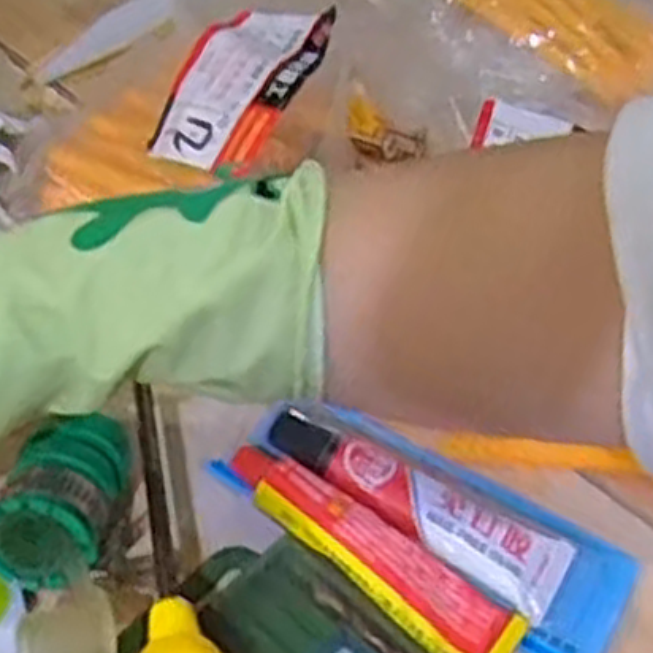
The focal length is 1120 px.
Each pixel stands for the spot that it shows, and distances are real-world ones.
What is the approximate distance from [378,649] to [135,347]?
0.382ft

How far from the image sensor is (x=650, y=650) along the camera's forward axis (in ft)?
1.113

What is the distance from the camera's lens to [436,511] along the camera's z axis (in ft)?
1.139

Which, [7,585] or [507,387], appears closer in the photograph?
[507,387]

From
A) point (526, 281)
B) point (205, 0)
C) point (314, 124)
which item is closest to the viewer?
point (526, 281)

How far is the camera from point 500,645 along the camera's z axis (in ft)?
1.079

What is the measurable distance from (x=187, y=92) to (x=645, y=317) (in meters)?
0.230

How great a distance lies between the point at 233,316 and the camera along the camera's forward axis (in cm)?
26.9

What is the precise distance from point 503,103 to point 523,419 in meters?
0.210

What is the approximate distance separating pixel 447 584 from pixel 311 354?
0.323 feet

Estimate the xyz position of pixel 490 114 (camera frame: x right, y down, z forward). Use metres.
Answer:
(0.070, -0.090, 0.468)

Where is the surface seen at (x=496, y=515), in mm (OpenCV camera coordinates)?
(52, 57, 349)

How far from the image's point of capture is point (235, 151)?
40.3 centimetres

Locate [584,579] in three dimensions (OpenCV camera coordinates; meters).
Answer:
(0.078, 0.075, 0.346)

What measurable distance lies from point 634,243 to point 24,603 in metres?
0.196

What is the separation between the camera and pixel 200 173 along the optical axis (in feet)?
1.322

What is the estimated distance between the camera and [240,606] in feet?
1.080

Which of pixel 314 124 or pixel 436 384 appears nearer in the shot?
pixel 436 384

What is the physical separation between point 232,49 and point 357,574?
20.8 centimetres

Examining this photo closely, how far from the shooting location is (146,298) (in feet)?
0.882

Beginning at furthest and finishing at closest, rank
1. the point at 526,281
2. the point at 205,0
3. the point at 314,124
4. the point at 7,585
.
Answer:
1. the point at 205,0
2. the point at 314,124
3. the point at 7,585
4. the point at 526,281

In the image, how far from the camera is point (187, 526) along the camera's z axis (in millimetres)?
353

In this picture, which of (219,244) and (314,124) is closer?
(219,244)
